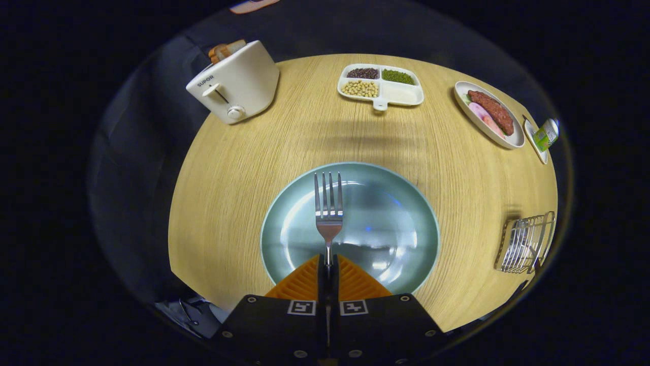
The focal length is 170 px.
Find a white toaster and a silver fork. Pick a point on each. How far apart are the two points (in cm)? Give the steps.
White toaster: at (233, 87), depth ≈ 20.7 cm
Silver fork: at (330, 215), depth ≈ 16.4 cm
Gap in the image plane ≈ 29.9 cm
Depth gap = 20.7 - 16.4 = 4.3 cm
Straight-line distance = √(gap in the image plane² + depth gap²) = √(29.9² + 4.3²) = 30.2 cm
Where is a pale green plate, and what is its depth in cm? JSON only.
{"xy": [387, 239], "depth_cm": 18.6}
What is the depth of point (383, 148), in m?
0.232
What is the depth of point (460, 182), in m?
0.190
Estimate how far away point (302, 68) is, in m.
0.356
